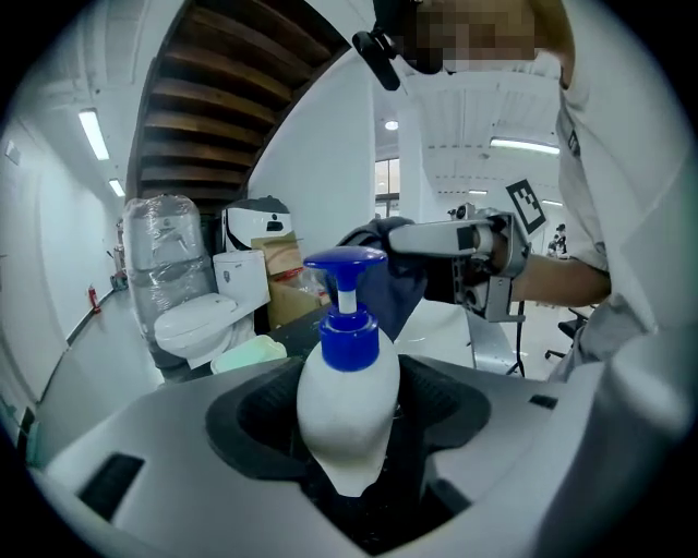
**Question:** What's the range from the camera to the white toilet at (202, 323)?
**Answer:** 598 millimetres

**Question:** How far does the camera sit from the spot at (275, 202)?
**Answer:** 1218 millimetres

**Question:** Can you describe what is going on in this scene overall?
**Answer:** A gripper's wide-angle camera looks out over a white bottle with a blue pump top held between its jaws. Behind it is a bright white indoor space with a toilet, cardboard boxes and something tall wrapped in clear plastic beneath a wooden staircase. On the right, a person in a light-coloured top stands close by, with a device on their forearm.

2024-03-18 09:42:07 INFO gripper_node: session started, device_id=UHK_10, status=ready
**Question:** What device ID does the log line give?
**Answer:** The device ID is UHK_10.

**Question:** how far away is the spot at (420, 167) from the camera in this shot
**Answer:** 1539 millimetres

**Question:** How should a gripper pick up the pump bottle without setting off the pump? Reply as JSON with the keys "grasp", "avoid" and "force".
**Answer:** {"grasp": "hold the white body from both sides", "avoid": "pressing down on the blue pump head", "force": "gentle but firm enough that it does not slip"}

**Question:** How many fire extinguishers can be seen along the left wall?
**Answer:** There is one red fire extinguisher by the left wall.

